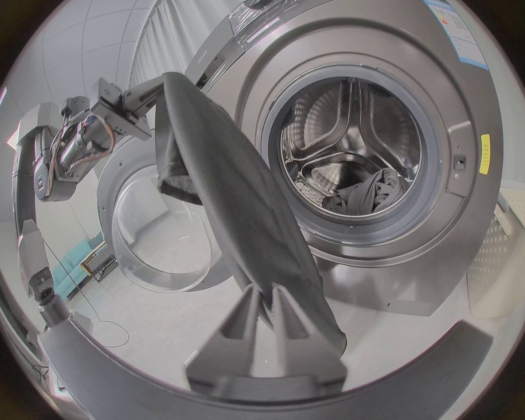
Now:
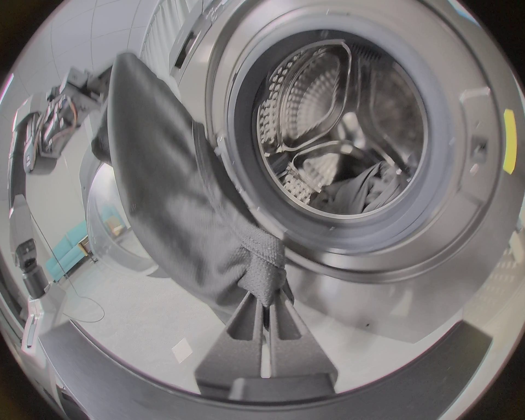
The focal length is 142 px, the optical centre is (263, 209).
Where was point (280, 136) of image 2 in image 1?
[288, 149]
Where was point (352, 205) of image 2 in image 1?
[363, 205]
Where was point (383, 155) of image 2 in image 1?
[384, 161]
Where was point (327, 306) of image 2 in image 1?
[350, 294]
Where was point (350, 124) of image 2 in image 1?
[353, 136]
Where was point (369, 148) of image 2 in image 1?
[370, 155]
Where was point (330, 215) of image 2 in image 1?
[349, 217]
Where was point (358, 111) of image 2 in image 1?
[361, 126]
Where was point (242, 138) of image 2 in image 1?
[273, 157]
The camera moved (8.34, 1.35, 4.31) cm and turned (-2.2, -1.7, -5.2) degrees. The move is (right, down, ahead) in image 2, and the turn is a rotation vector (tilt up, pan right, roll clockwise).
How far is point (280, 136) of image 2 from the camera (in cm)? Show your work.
Match in image 1: (288, 149)
Lens distortion: too large to triangulate
Depth by eye ≈ 50.3 cm
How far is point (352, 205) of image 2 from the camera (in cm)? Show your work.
Match in image 1: (363, 205)
Lens distortion: too large to triangulate
Depth by eye ≈ 30.4 cm
